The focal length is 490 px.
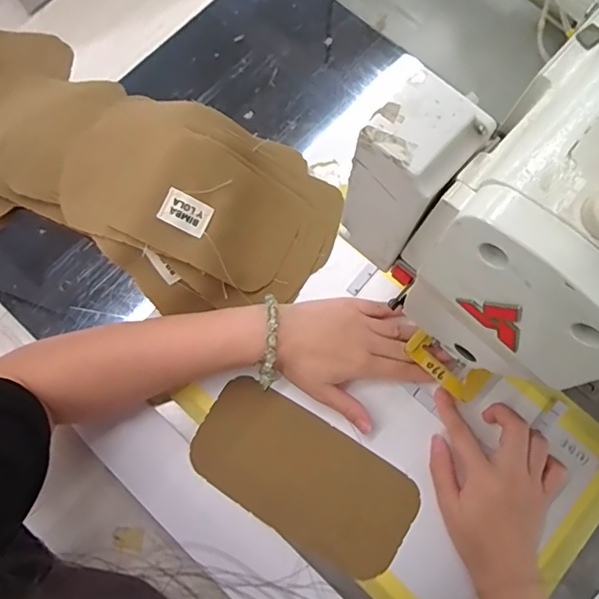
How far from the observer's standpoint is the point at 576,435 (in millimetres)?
421

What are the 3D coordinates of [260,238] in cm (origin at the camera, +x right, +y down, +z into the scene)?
(-3.4, -5.3, 42.9)

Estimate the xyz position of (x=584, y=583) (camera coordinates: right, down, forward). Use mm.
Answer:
(234, 233, 396)

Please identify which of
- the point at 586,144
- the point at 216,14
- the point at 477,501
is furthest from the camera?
the point at 216,14

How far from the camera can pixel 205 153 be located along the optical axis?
0.405 m

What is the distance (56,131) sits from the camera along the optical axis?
44.7 cm

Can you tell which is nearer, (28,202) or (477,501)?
(477,501)

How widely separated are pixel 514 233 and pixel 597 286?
37 mm

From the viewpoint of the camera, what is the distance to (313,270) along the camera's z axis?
0.451 metres

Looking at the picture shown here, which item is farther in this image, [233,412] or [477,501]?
[233,412]

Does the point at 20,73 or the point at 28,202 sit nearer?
the point at 28,202

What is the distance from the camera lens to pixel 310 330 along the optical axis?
1.327ft

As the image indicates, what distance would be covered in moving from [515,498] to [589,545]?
3.92 inches

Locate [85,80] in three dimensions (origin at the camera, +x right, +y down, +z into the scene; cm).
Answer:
(-22.2, -22.7, 51.0)

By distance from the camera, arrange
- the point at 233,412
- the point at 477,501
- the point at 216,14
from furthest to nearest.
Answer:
the point at 216,14 > the point at 233,412 > the point at 477,501

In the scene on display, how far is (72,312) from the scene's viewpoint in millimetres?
439

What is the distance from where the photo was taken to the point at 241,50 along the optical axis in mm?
504

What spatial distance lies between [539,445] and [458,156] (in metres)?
0.267

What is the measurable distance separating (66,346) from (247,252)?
0.162 meters

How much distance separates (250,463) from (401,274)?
0.703ft

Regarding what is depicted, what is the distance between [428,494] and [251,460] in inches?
5.98

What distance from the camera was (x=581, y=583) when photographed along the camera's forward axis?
1.297ft

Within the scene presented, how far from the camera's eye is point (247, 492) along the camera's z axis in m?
0.408
